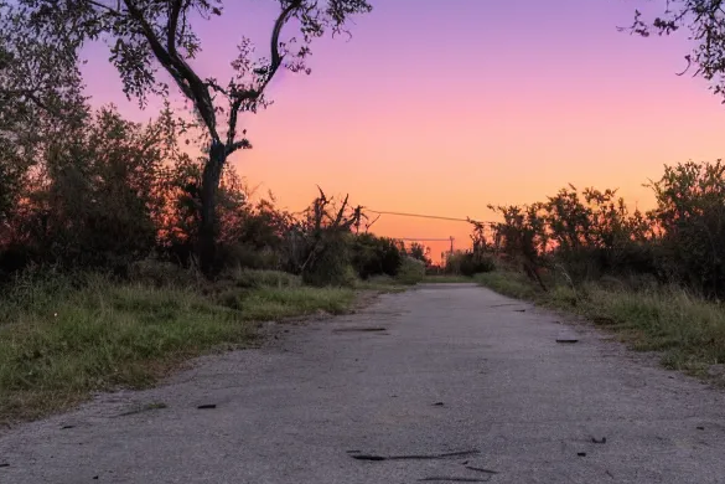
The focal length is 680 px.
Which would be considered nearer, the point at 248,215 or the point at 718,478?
the point at 718,478

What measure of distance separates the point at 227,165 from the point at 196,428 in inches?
710

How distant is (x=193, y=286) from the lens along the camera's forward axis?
53.1ft

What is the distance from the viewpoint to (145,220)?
16561mm

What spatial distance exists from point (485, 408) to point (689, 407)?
70.8 inches

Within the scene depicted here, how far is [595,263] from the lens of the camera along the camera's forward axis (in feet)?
71.0

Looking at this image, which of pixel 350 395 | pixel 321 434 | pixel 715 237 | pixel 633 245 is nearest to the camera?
pixel 321 434

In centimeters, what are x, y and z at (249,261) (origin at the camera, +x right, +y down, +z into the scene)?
(-405, 69, 2458)

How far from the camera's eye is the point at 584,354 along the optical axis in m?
9.46

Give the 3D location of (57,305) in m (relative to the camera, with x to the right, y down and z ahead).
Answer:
(-4.95, 1.04, 11.14)

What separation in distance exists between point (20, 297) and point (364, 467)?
9480 mm

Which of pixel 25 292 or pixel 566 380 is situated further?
pixel 25 292

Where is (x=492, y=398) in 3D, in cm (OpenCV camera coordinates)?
(122, 147, 642)

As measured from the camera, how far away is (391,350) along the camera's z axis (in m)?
10.0

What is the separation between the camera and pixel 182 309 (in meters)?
12.4

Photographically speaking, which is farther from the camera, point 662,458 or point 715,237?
point 715,237

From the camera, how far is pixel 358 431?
17.3 ft

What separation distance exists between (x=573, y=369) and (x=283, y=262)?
19322 millimetres

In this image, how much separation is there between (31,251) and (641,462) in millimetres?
14801

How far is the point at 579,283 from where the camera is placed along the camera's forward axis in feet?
69.6

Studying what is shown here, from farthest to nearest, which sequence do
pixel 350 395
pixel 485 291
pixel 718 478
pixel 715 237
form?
pixel 485 291 > pixel 715 237 > pixel 350 395 > pixel 718 478

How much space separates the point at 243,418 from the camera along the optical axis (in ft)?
18.9

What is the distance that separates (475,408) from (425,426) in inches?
30.6
